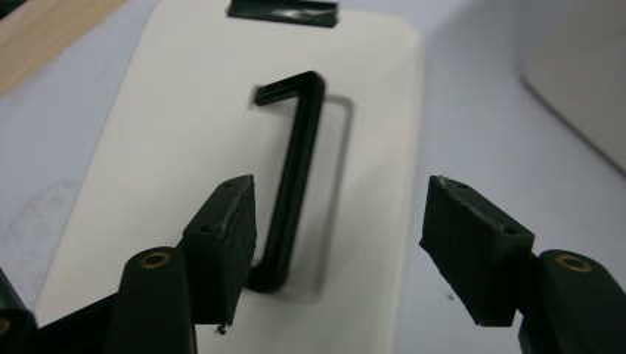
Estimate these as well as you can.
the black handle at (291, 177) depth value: 15.2 centimetres
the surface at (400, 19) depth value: 18.9 centimetres
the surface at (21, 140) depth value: 21.9 centimetres
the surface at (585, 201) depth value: 18.2 centimetres
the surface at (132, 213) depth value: 16.8 centimetres
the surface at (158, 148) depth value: 17.7 centimetres
